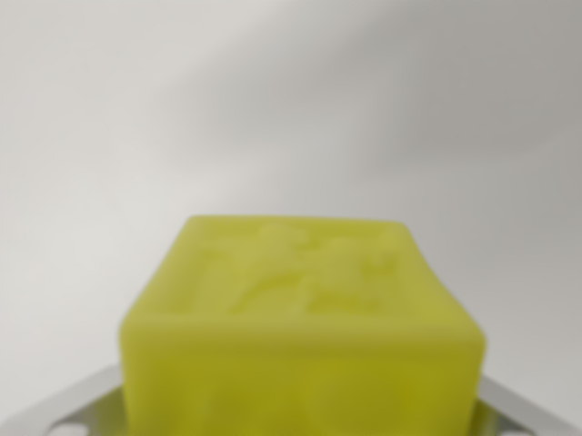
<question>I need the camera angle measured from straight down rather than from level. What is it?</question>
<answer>17°</answer>
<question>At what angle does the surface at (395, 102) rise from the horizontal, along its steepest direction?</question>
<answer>0°</answer>
